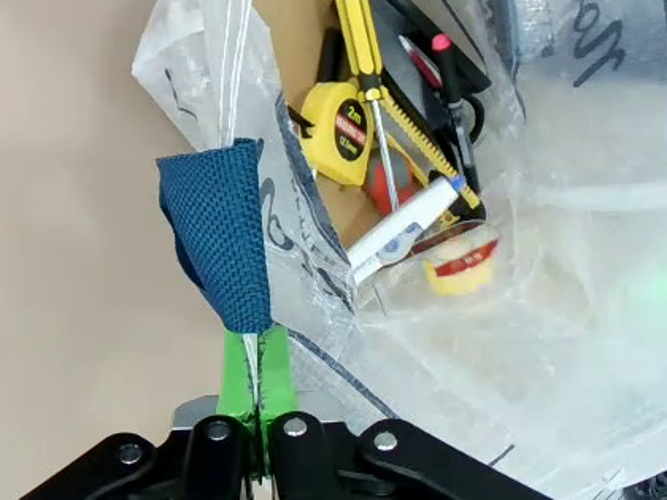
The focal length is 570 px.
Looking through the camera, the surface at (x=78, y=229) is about 35.7 cm away.
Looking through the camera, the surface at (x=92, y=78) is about 34.4 cm away.
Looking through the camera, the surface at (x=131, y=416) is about 38.6 cm away.
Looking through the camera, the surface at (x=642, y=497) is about 73.7 cm away.
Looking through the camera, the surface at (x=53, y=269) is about 35.5 cm away.
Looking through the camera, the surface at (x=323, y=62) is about 38.0 cm away.
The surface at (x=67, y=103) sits 34.2 cm from the camera.
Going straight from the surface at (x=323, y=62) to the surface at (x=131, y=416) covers 28.7 cm.
